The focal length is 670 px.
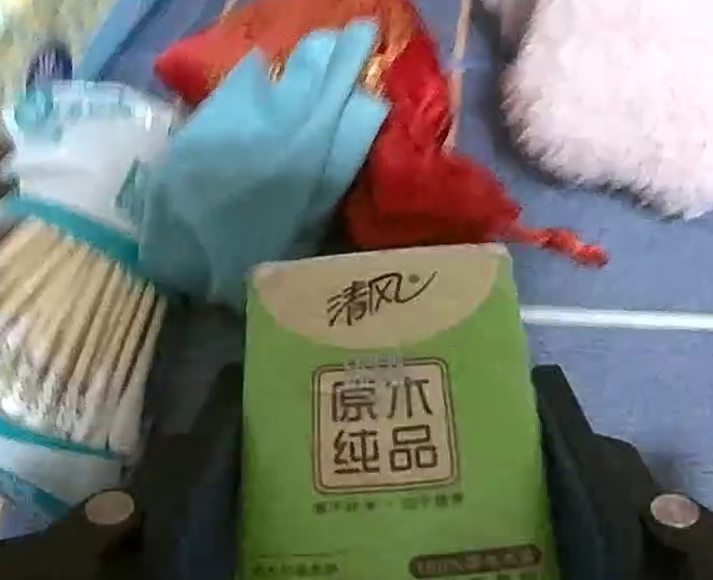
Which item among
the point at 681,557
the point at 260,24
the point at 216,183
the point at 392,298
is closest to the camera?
the point at 681,557

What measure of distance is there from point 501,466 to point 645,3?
0.357 ft

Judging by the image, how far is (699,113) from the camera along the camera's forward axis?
0.132 metres

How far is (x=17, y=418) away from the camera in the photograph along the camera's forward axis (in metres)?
0.115

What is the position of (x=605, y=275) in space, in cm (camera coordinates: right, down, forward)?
(5.9, -0.2, 15.0)

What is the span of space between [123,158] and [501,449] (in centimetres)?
10.5

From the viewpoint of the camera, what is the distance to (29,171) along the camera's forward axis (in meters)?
0.140

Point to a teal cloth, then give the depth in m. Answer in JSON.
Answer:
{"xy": [272, 158], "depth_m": 0.140}

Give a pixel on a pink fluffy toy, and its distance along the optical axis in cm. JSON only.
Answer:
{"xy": [650, 82], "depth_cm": 13.4}

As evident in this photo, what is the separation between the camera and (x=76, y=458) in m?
0.120

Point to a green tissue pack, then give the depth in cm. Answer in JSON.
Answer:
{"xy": [391, 439], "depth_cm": 10.0}

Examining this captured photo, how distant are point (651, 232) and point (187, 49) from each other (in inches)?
5.55

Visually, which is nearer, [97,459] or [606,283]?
[97,459]

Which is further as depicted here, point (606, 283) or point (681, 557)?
point (606, 283)

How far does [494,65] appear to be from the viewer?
7.92 inches

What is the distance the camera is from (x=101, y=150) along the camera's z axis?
0.145m

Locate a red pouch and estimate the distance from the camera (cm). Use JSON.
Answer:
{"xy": [413, 115], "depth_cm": 15.6}

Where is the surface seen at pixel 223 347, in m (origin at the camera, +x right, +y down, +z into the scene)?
(-0.031, 0.014, 0.154)

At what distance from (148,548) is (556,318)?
0.337 ft

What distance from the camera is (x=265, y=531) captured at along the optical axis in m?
0.096

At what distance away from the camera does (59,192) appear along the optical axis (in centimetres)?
13.6
